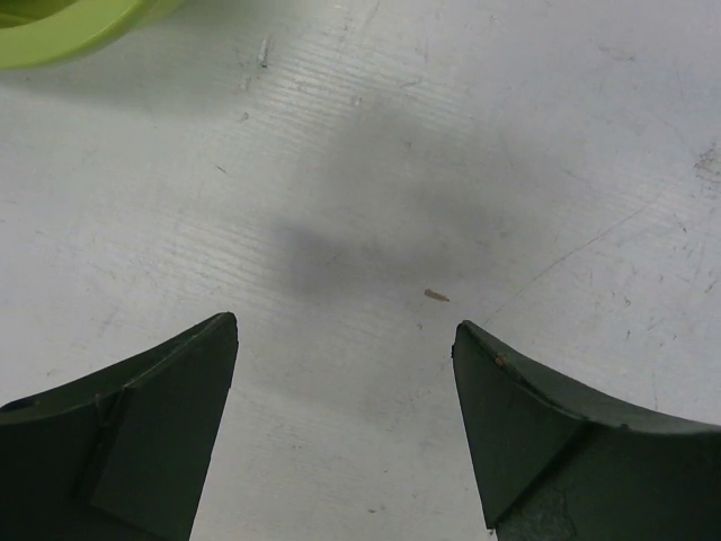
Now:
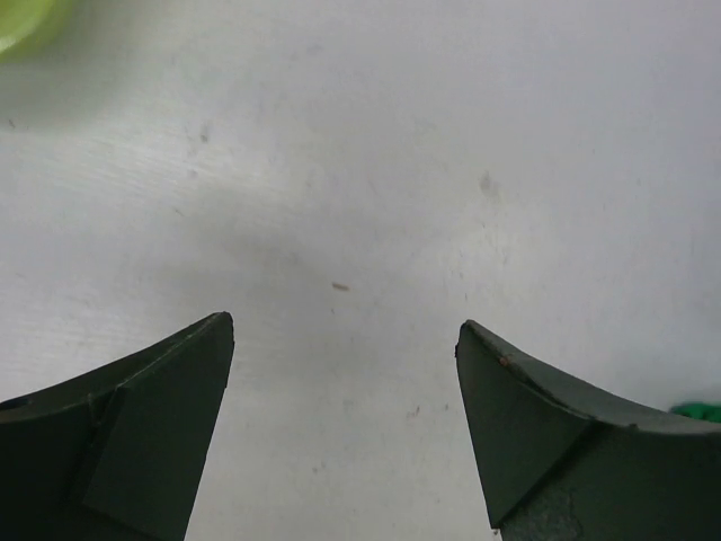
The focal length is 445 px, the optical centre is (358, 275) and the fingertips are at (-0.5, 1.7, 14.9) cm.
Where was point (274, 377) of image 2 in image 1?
[332, 398]
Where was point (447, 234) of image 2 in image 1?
[619, 239]
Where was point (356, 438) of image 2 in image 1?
[429, 486]
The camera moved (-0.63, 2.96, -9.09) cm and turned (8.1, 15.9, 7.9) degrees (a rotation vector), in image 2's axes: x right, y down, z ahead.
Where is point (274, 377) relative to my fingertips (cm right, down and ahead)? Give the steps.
Match in image 1: (332, 398)
Lens distortion: small
Corrected for the turn = (332, 398) rotated by (-8.1, -15.9, -7.9) degrees = (222, 490)
Disparity in y = 490 - 377 = 113 px
Pixels from centre = 490 - 275 = 215 px
Depth = (focal length × move down - pixels from centre × move ahead) / disparity = (445 × 2.96 - 215 × (-9.09)) / 113 = (1317.2 - (-1954.35)) / 113 = 3271.55 / 113 = 29.0 cm
Right of the camera = (x - centre x) × depth / focal length = (274 - 358) × 29.0 / 445 = -5.5 cm
Down from the camera = (y - centre y) × depth / focal length = (377 - 275) × 29.0 / 445 = 6.6 cm
Offset = (right, down, depth) - fingertips = (-5.5, 6.6, 29.0) - (-0.5, 1.7, 14.9) = (-5.0, 4.9, 14.1) cm
Between the fingers? no
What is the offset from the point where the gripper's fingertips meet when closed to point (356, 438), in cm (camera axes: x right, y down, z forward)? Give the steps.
Match in image 1: (429, 486)
Lens distortion: small
Corrected for the turn = (429, 486) rotated by (-8.1, -15.9, -7.9) degrees = (340, 561)
Disparity in y = 561 - 438 = 123 px
Pixels from centre = 561 - 275 = 286 px
Depth = (focal length × move down - pixels from centre × move ahead) / disparity = (445 × 2.96 - 286 × (-9.09)) / 123 = (1317.2 - (-2599.74)) / 123 = 3916.94 / 123 = 31.8 cm
Right of the camera = (x - centre x) × depth / focal length = (356 - 358) × 31.8 / 445 = -0.1 cm
Down from the camera = (y - centre y) × depth / focal length = (438 - 275) × 31.8 / 445 = 11.6 cm
Offset = (right, down, depth) - fingertips = (-0.1, 11.6, 31.8) - (-0.5, 1.7, 14.9) = (0.4, 9.9, 16.9) cm
Between the fingers? no
